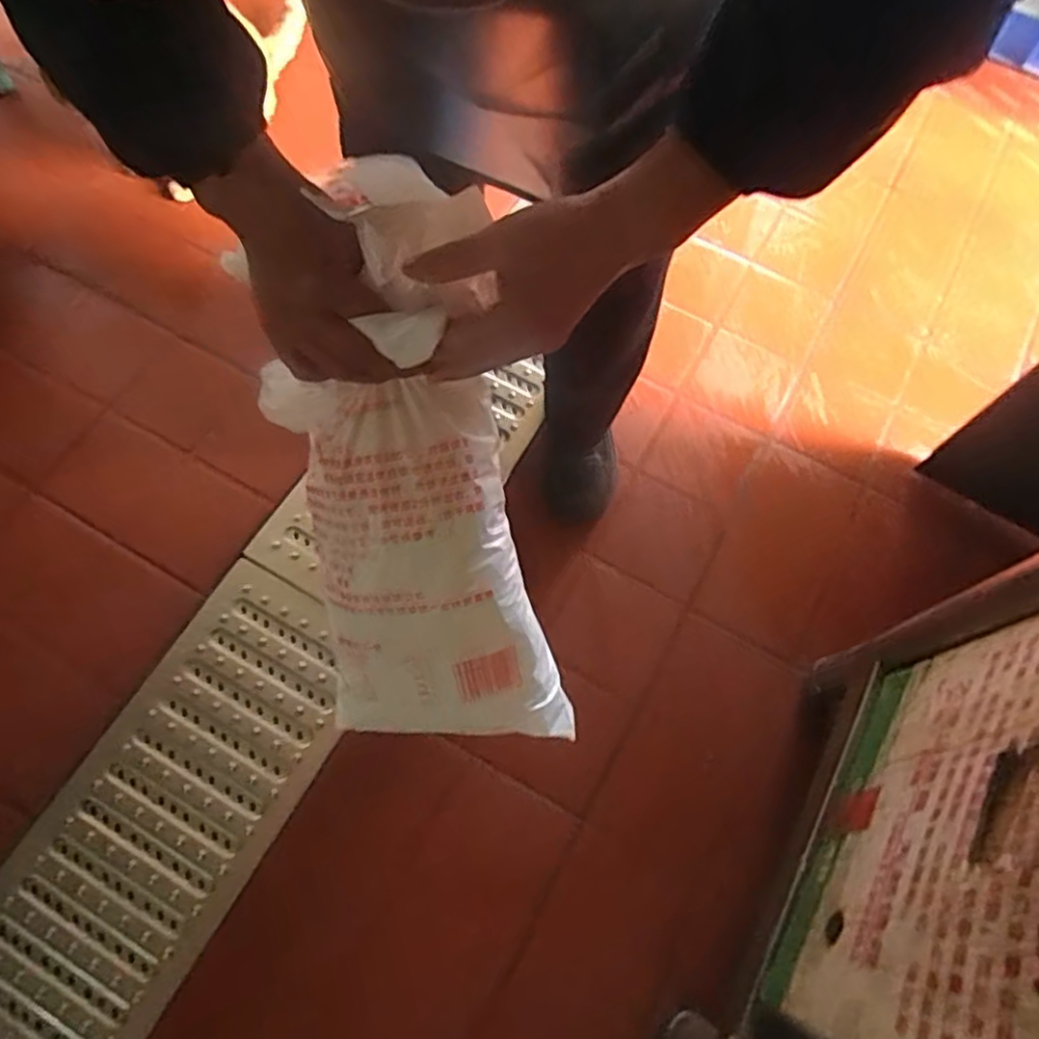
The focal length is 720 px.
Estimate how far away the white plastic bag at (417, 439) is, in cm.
47.8
